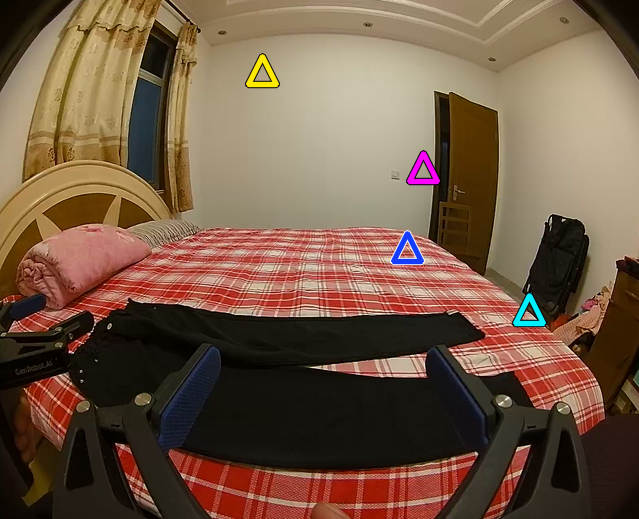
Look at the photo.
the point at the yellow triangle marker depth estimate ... 2.0 meters
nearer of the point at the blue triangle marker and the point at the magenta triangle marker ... The point at the blue triangle marker
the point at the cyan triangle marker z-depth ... 1.6 meters
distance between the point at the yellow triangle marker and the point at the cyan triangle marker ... 3.5 meters
